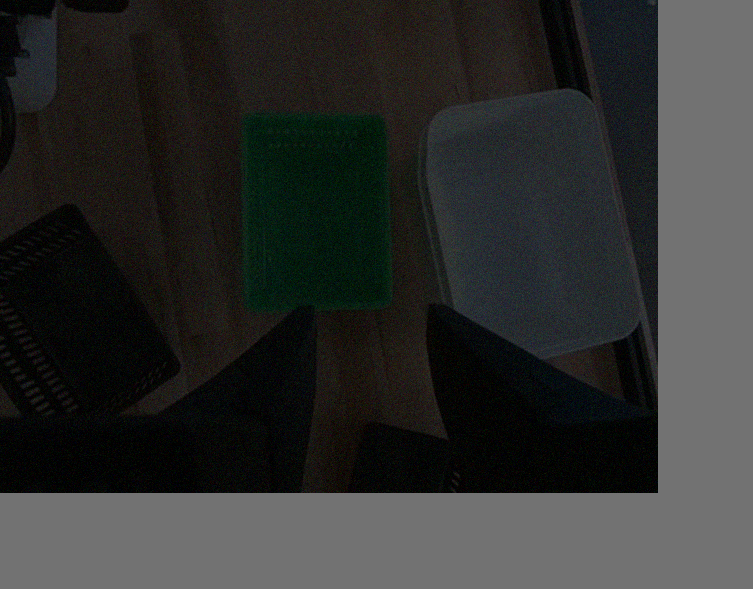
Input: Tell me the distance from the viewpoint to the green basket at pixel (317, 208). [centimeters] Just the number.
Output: 40.8
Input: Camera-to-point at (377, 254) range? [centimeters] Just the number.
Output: 36.4
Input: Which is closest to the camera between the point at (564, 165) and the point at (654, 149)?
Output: point at (564, 165)
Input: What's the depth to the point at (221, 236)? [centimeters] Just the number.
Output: 40.1
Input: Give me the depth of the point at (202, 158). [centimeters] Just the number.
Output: 40.3
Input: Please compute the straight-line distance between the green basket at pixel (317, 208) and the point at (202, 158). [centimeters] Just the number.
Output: 11.4
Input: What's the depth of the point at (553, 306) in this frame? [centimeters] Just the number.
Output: 42.1
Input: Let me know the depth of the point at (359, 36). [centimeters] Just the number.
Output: 42.9
